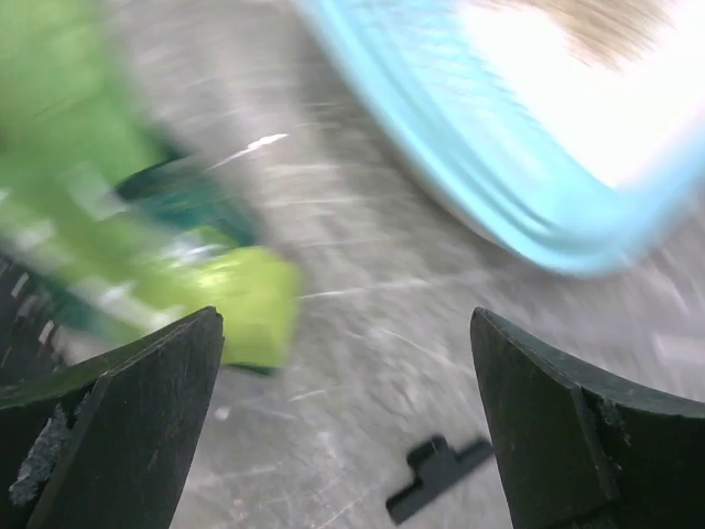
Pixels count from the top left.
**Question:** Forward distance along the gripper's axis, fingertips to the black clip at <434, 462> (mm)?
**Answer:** Approx. 16mm.

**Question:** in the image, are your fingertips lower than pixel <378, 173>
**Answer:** Yes.

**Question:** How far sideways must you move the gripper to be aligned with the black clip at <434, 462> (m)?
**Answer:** 0.063m to the right or so.

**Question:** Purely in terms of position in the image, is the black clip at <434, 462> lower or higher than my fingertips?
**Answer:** The black clip at <434, 462> is lower in the image.

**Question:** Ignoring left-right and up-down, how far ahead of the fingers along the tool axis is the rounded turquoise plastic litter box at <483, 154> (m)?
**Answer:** Around 0.144m forward.

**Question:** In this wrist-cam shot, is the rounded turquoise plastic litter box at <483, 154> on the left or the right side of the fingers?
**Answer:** From what I can see, right.

